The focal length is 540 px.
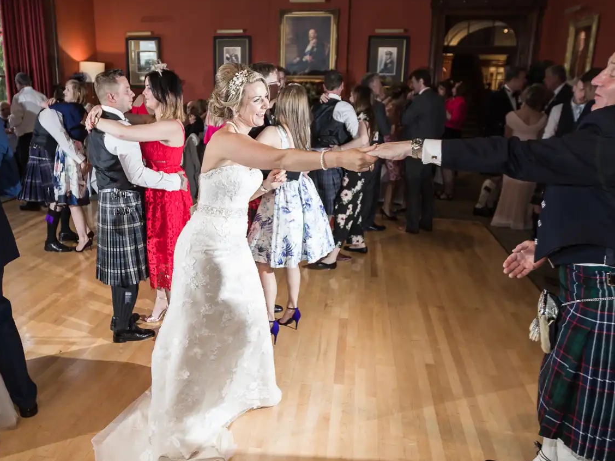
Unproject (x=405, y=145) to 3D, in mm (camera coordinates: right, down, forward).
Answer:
(322, -281, 1820)

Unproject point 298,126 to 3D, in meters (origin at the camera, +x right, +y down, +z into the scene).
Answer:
(-0.06, -0.66, 3.50)

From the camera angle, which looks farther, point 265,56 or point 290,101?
point 265,56

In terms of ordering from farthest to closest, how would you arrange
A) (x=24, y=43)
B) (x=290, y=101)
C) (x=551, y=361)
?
(x=24, y=43), (x=290, y=101), (x=551, y=361)

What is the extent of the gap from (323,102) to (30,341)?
10.2ft

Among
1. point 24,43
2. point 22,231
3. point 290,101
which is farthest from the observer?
point 24,43

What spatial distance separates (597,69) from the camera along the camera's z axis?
5.40 m

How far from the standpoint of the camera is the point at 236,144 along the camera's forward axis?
222 centimetres

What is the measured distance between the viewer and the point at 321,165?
2064mm

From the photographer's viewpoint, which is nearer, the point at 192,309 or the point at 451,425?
the point at 192,309

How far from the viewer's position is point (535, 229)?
21.2 feet

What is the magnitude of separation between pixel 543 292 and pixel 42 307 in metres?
3.54

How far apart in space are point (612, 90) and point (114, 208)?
2646mm

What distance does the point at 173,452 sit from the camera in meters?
2.30

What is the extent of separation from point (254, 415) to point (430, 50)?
8138mm

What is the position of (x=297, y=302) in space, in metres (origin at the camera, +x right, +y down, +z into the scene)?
(-0.08, 0.57, 4.28)

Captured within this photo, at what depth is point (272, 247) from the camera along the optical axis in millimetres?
3602

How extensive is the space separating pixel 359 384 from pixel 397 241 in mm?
3102

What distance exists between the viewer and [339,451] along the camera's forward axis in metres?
2.57

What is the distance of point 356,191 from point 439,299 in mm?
1396

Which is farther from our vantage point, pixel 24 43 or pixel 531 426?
pixel 24 43

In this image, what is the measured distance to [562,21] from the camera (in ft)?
28.3

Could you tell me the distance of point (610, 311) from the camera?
1.79 m
